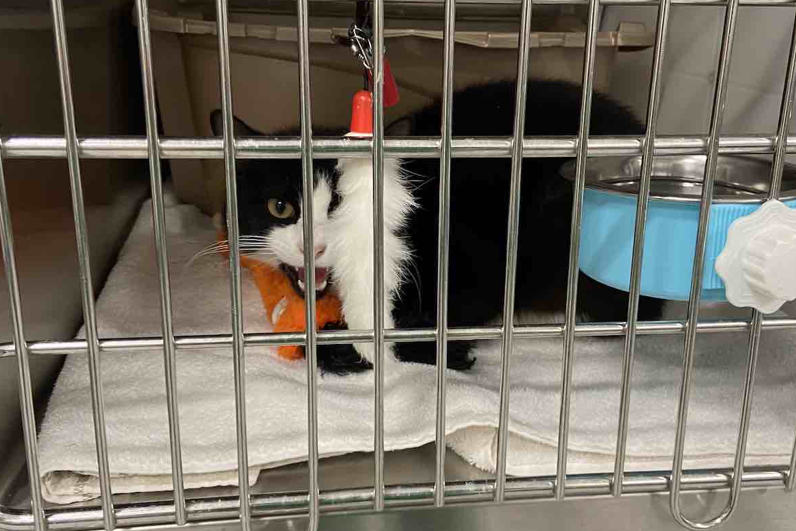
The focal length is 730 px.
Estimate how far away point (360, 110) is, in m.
0.47
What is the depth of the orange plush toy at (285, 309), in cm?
69.6
